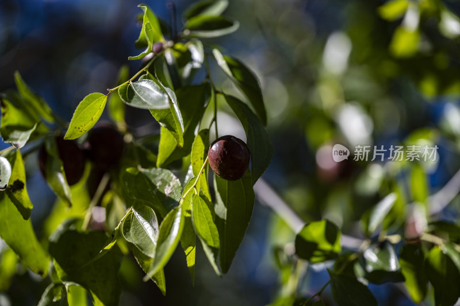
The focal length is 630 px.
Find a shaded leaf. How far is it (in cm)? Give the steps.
Pixel: (232, 215)
Edges: (225, 272), (246, 172)
Span in pixels = sqrt((246 - 225)**2 + (272 - 172)**2) = 102 px
Physical span ~ 4.4 cm
Distance = focal length * physical span / span in pixels = 630 * 4.4 / 102 = 27.2 cm
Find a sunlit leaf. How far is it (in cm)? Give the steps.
Pixel: (86, 115)
Edges: (68, 138), (102, 93)
Span in pixels = sqrt((102 - 68)**2 + (138 - 93)**2) = 56 px
Physical span ~ 2.4 cm
Distance = focal length * physical span / span in pixels = 630 * 2.4 / 56 = 27.0 cm
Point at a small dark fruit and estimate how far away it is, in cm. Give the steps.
Pixel: (104, 146)
Edges: (104, 123), (106, 170)
Span in pixels = sqrt((106 - 104)**2 + (170 - 123)**2) = 47 px
Physical span ~ 2.5 cm
Distance = focal length * physical span / span in pixels = 630 * 2.5 / 47 = 33.5 cm
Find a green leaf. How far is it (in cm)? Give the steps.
Pixel: (188, 231)
Edges: (187, 182), (193, 283)
Span in pixels = sqrt((193 - 187)**2 + (283 - 182)**2) = 101 px
Physical span ~ 4.2 cm
Distance = focal length * physical span / span in pixels = 630 * 4.2 / 101 = 26.2 cm
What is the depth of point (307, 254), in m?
0.320
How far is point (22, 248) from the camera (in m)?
0.294
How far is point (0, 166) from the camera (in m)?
0.286
